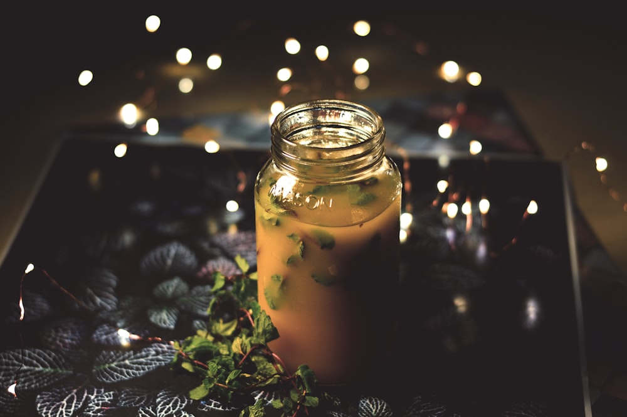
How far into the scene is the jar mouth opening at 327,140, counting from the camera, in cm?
72.5 centimeters.
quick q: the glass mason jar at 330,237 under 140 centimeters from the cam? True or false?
True.
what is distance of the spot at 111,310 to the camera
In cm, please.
77.2 centimeters.
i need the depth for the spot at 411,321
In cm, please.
76.8 centimeters.
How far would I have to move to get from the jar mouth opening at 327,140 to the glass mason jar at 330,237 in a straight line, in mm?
77 millimeters.
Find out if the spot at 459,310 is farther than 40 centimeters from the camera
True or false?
True.
